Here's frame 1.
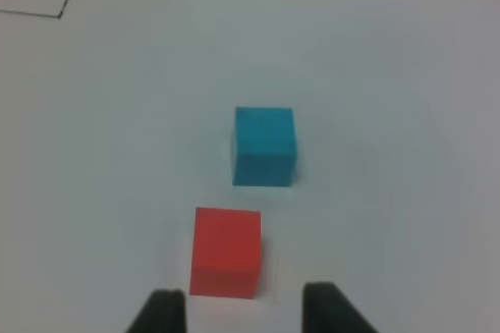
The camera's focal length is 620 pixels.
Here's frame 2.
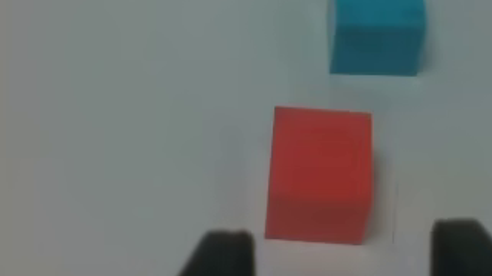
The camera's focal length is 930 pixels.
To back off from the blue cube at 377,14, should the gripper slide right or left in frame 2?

left

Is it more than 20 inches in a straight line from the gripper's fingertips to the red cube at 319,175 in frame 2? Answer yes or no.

no

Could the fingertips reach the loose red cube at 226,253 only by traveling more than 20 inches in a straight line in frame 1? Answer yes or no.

no

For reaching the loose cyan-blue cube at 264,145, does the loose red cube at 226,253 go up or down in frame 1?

up

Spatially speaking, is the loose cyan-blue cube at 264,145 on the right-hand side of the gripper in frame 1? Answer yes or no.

yes

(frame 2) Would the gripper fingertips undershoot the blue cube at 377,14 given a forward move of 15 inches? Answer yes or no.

no

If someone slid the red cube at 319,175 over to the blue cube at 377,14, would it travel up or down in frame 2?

up

